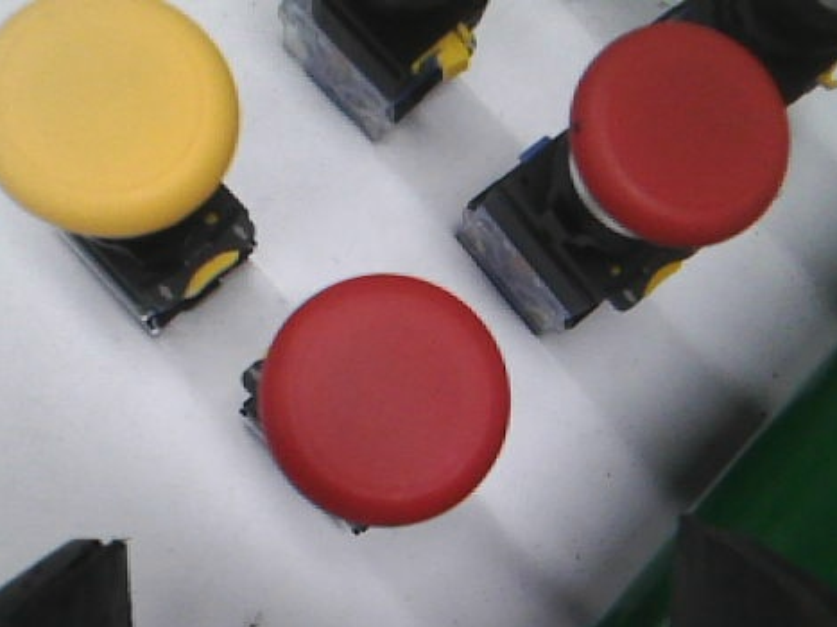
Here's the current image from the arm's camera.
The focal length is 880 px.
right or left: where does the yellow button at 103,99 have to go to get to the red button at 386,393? Right.
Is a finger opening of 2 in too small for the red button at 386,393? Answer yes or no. No.
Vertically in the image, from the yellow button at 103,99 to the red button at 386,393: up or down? Down.
